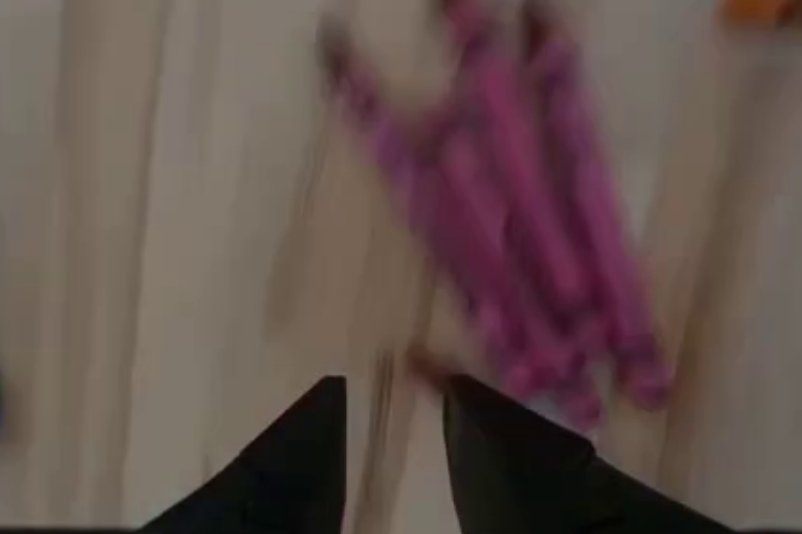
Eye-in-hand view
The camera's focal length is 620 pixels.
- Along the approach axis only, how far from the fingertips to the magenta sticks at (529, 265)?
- About 0.026 meters.
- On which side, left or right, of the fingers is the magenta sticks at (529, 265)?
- Right.
